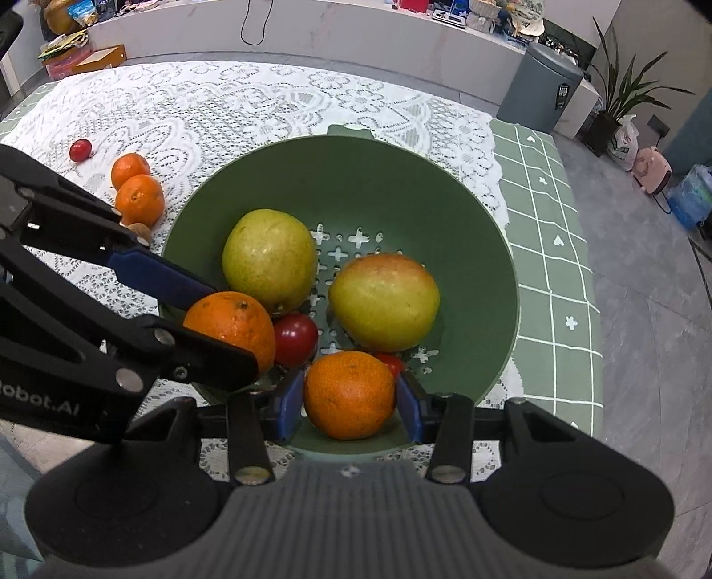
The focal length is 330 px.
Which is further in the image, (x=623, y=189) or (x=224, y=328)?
(x=623, y=189)

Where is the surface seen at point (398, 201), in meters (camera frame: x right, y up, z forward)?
(0.035, 0.073, 0.237)

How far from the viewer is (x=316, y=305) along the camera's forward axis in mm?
243

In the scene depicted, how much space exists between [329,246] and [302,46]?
1.48m

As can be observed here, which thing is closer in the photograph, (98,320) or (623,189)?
(98,320)

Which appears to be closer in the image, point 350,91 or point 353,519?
point 353,519

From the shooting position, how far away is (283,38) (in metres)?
1.17

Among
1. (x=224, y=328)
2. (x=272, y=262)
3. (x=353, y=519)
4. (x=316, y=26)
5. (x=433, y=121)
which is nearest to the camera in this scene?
(x=353, y=519)

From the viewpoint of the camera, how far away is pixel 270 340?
14.3 centimetres

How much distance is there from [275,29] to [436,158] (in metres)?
1.41

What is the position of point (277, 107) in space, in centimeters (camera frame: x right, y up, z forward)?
(-9.0, 23.6, 35.3)

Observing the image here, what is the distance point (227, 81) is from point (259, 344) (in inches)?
17.24

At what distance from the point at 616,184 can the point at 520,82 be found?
713 millimetres

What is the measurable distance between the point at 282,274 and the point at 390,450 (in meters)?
0.11

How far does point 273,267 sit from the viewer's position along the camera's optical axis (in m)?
0.19

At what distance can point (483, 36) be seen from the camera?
3.249ft

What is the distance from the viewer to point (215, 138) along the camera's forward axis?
0.32 metres

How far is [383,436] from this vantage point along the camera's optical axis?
13.8 centimetres

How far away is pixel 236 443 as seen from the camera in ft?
0.23

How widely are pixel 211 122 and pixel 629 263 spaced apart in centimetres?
135.1

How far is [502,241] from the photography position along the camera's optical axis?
18.6 cm

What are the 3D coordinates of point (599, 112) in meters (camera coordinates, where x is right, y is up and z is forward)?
(1.227, 0.931, 1.102)

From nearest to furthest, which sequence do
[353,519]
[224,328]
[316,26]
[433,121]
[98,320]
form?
[353,519] → [98,320] → [224,328] → [433,121] → [316,26]
